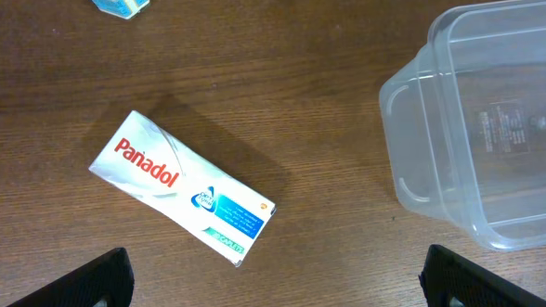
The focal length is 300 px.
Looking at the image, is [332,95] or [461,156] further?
[332,95]

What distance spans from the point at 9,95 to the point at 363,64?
0.280m

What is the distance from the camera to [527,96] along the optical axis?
0.265 meters

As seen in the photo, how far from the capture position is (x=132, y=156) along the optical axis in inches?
8.07

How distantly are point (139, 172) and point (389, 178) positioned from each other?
0.192 m

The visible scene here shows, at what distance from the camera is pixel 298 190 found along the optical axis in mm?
241

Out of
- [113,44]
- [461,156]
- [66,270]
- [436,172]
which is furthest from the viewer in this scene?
[113,44]

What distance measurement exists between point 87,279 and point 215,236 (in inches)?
5.15

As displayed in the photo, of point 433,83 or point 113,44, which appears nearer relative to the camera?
point 433,83

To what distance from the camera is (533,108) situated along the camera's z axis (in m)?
0.264

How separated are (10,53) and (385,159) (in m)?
0.306

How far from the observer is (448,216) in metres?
0.172

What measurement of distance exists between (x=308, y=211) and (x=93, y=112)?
18.4 cm

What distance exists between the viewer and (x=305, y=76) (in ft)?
0.825

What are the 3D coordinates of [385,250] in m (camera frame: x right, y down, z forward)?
(0.092, 0.080, 0.242)

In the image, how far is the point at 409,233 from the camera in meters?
0.246

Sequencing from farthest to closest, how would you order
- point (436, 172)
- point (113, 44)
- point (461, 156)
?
point (113, 44) → point (436, 172) → point (461, 156)

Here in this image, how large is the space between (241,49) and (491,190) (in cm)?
24.6

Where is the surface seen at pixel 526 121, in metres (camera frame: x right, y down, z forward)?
(0.228, -0.029, 0.263)

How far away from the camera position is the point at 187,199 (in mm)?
203

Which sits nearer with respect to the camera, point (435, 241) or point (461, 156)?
point (461, 156)

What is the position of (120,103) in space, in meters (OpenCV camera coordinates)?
(-0.119, -0.039, 0.237)

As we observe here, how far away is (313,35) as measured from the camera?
25.6cm
